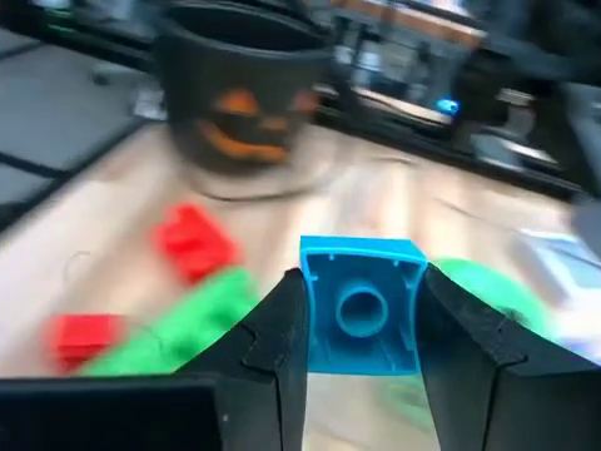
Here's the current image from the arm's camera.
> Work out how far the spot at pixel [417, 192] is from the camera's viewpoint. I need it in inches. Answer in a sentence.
Looking through the camera, the spot at pixel [417, 192] is about 18 in away.
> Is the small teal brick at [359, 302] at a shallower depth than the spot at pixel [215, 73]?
Yes.
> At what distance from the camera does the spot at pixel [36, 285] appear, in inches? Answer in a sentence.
The estimated depth of the spot at pixel [36, 285] from the camera is 11 in.
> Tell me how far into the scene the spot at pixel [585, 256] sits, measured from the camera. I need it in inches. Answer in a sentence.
The scene depth at the spot at pixel [585, 256] is 17 in.
